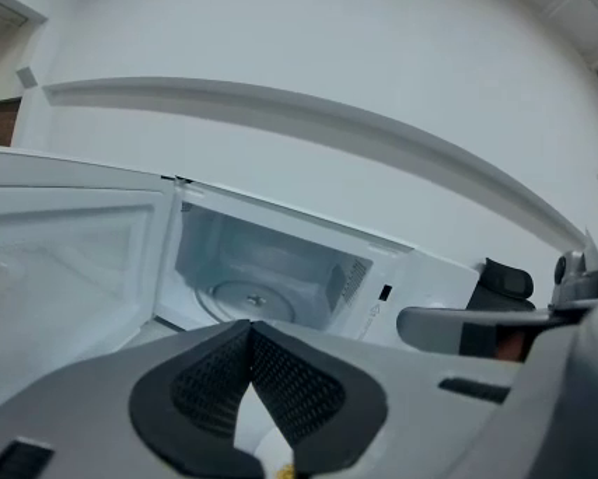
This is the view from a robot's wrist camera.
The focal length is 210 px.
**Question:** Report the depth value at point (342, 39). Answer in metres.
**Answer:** About 0.773 metres.

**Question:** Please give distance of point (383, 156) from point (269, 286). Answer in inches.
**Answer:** About 34.7 inches.

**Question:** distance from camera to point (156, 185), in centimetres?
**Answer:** About 20.9 centimetres.

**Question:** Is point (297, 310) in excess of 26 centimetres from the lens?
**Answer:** Yes.

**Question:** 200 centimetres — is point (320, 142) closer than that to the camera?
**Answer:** Yes.

